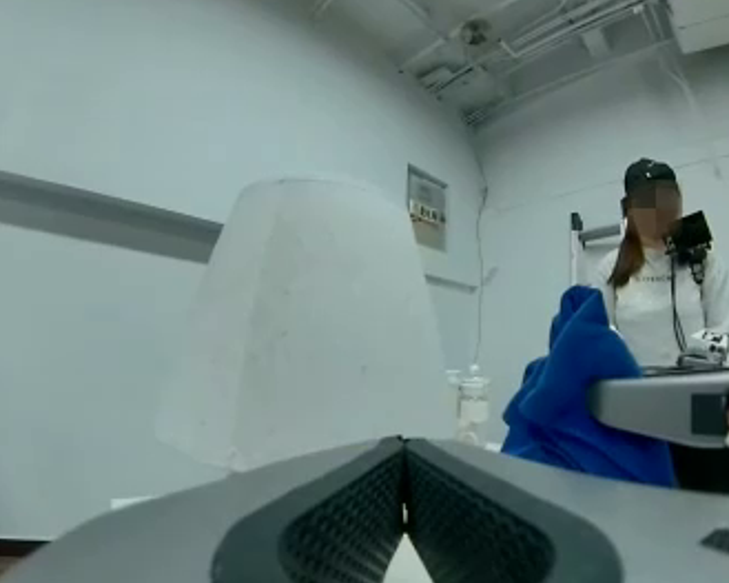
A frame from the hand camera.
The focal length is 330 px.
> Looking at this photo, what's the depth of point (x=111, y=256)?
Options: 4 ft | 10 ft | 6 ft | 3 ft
4 ft
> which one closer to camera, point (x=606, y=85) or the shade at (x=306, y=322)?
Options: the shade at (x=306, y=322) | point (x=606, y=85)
the shade at (x=306, y=322)
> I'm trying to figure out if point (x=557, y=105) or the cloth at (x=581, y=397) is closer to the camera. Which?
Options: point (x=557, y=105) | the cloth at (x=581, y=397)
the cloth at (x=581, y=397)
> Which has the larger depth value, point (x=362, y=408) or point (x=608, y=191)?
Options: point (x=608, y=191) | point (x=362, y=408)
point (x=608, y=191)
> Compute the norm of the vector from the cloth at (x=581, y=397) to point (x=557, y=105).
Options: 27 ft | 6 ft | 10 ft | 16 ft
10 ft
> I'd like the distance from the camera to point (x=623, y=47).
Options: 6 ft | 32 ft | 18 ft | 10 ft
6 ft
